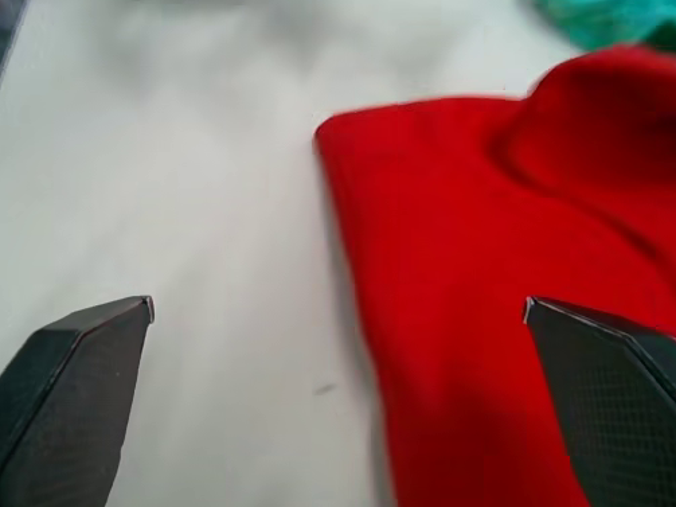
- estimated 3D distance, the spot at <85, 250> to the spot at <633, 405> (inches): 6.0
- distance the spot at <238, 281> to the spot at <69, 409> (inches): 3.7
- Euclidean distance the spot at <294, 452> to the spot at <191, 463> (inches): 1.0
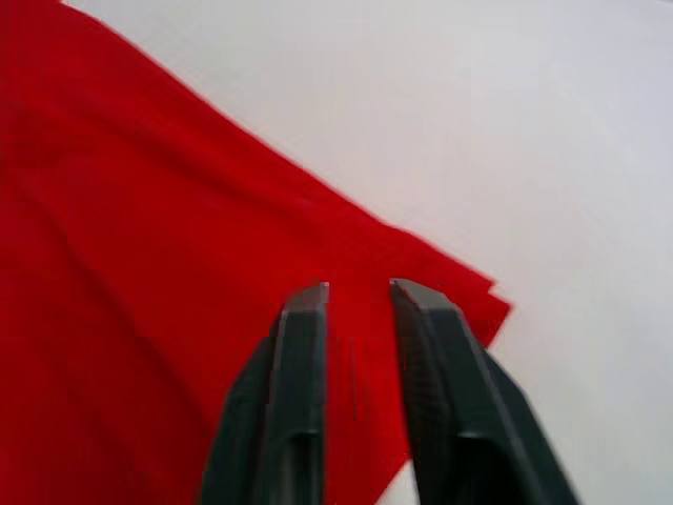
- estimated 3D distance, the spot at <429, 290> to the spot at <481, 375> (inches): 1.0
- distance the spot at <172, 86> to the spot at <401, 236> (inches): 5.2
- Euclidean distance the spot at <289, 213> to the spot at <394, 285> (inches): 2.8
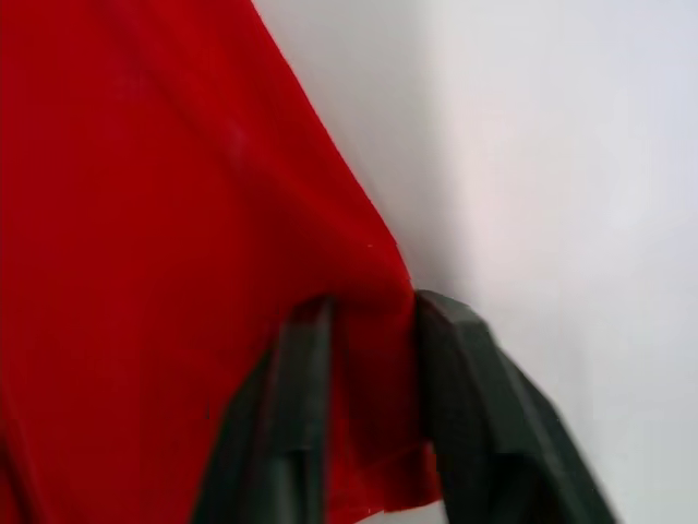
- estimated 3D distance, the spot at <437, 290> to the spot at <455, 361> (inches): 0.9
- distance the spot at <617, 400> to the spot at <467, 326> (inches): 1.6
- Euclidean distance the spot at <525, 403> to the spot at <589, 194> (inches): 2.0
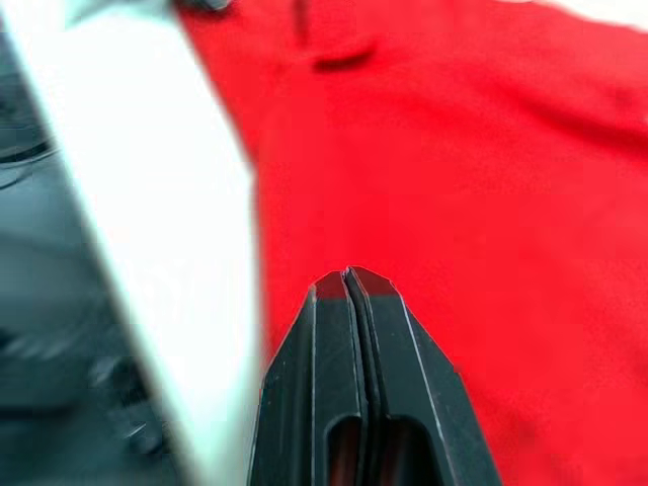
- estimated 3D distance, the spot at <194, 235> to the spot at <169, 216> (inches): 0.6
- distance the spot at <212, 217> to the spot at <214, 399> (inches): 2.8
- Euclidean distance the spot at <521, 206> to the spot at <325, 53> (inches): 5.2
